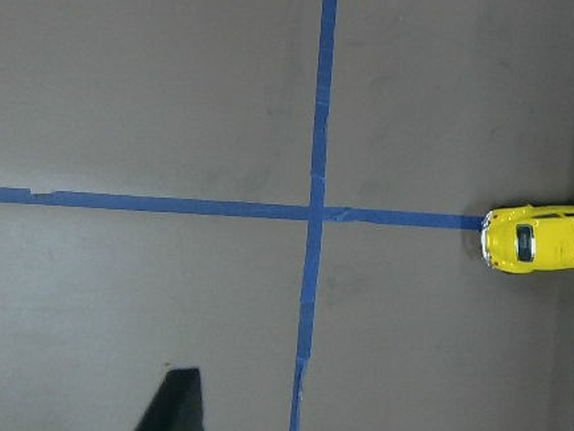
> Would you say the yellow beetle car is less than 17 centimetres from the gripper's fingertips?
Nope.
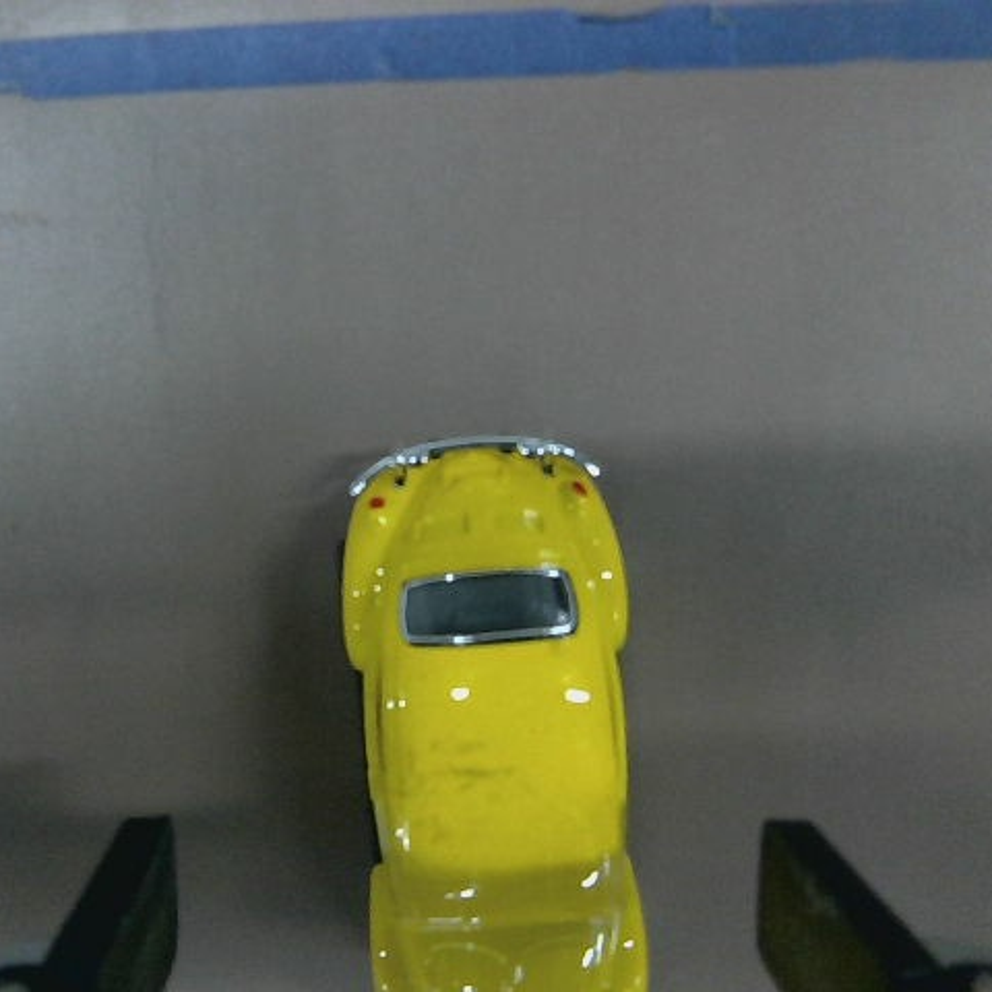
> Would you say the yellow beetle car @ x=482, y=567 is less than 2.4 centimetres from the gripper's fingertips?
Nope.
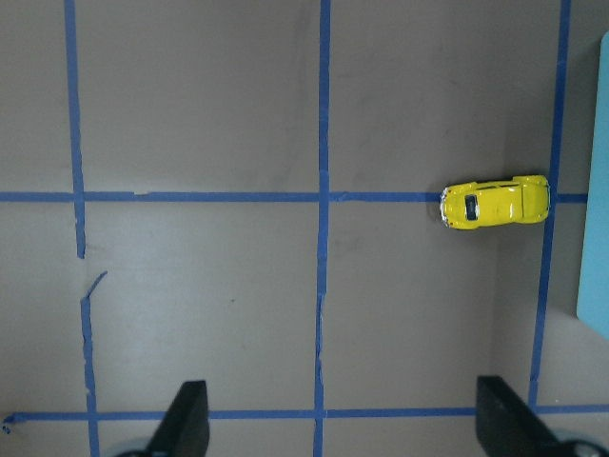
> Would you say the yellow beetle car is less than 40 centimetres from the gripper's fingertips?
Yep.
